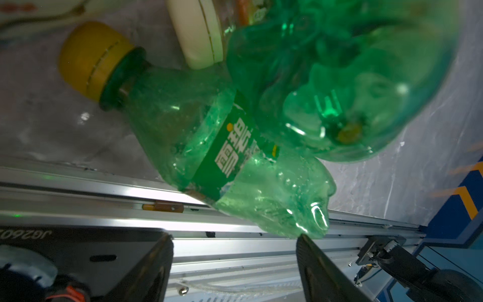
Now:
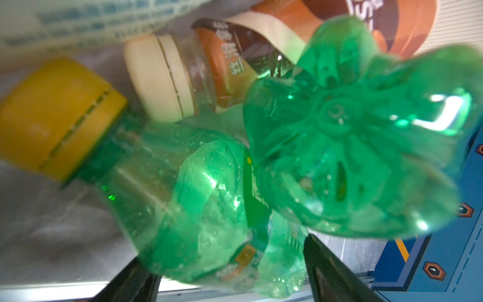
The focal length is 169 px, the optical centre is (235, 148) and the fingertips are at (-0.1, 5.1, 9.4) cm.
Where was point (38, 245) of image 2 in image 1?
[114, 153]
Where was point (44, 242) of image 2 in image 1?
[116, 152]
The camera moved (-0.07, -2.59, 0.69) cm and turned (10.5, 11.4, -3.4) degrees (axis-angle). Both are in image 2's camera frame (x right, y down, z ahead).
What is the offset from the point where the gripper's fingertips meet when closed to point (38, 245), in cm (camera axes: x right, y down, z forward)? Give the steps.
In image 1: (114, 153)
Lens distortion: small
Corrected for the turn = (114, 153) rotated by (-10.5, -11.4, 3.4) degrees = (49, 179)
Disparity in y = 179 - 245 = -66 px
Pixels from centre = 179 - 148 = 31 px
Depth = (focal length · move down - pixels from centre · move ahead) / disparity = (169 · (-2.59) - 31 · 0.69) / (-66) = (-437.71 - 21.39) / (-66) = -459.1 / (-66) = 7.0 cm
Right of the camera ≈ -8.2 cm
Down from the camera ≈ 3.8 cm
Offset = (right, down, depth) - fingertips = (-8.2, 3.8, 7.0) - (-0.1, 5.1, 9.4) = (-8.1, -1.3, -2.4) cm
Between the fingers? no
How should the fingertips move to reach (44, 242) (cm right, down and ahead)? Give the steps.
In image 1: (116, 152)
Lens distortion: small
Corrected for the turn = (116, 152) rotated by (-10.5, -11.4, 3.4) degrees = (52, 178)
Disparity in y = 178 - 242 = -64 px
Pixels from centre = 178 - 148 = 30 px
Depth = (focal length · move down - pixels from centre · move ahead) / disparity = (169 · (-2.59) - 30 · 0.69) / (-64) = (-437.71 - 20.7) / (-64) = -458.41 / (-64) = 7.2 cm
Right of the camera ≈ -8.1 cm
Down from the camera ≈ 3.8 cm
Offset = (right, down, depth) - fingertips = (-8.1, 3.8, 7.2) - (-0.1, 5.1, 9.4) = (-8.0, -1.3, -2.2) cm
Between the fingers? no
